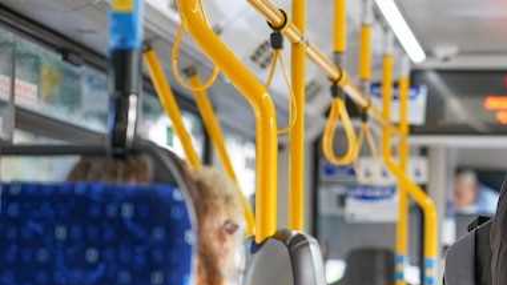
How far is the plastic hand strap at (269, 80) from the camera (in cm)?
589.4
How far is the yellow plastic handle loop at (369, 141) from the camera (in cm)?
965.2
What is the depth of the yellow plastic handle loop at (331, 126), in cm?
777.7
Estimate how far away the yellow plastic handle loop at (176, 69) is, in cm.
533.5
